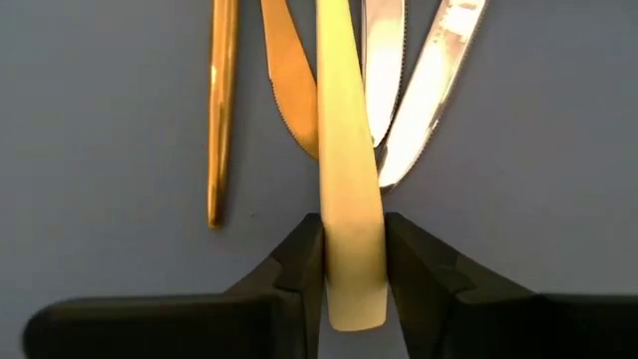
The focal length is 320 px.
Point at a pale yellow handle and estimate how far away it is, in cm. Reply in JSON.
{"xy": [351, 195], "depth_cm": 9.9}
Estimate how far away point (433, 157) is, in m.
0.106
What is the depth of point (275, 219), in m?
0.105
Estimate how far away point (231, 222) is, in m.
0.104
